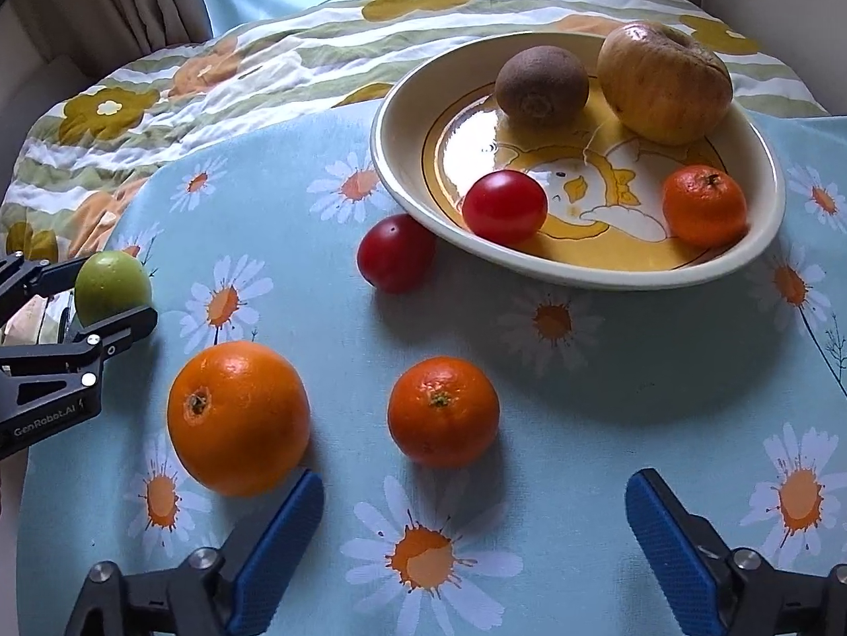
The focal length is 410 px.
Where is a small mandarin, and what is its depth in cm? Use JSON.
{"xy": [442, 410], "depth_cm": 11.9}
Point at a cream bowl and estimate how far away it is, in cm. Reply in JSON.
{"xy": [758, 243], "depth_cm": 12.2}
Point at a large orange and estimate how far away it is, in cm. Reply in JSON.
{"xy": [238, 418], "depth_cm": 11.3}
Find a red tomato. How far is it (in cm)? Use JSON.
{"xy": [504, 207], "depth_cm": 14.3}
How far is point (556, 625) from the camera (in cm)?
11.8
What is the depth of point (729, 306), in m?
0.15
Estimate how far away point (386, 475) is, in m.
0.14
